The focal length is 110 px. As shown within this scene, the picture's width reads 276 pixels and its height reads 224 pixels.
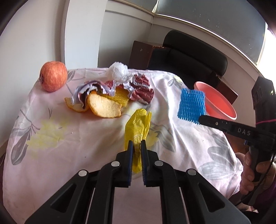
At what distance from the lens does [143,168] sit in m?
0.077

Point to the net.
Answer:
(191, 105)

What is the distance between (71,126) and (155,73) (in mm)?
311

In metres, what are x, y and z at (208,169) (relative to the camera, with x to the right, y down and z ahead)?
(0.140, 0.102, 0.155)

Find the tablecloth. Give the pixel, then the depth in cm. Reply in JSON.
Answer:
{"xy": [69, 138], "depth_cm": 14.3}

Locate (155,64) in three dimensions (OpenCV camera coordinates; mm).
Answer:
(165, -483, 879)

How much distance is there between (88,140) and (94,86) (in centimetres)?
8.8

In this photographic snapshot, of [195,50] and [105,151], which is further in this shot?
[195,50]

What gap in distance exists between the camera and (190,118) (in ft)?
0.580

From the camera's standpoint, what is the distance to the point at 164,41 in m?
0.991

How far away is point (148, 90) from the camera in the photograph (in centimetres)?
23.3

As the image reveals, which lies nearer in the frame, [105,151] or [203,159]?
[105,151]

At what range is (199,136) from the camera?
0.211 meters

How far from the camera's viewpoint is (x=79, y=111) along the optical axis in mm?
180

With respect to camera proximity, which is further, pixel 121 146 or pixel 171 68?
pixel 171 68

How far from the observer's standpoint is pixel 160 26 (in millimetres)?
1074

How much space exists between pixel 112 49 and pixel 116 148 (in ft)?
3.895

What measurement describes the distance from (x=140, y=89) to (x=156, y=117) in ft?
0.245

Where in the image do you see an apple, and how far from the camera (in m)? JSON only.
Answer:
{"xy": [53, 75], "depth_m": 0.172}

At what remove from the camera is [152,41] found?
1.290m

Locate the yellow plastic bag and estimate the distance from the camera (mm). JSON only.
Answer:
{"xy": [139, 124], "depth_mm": 146}
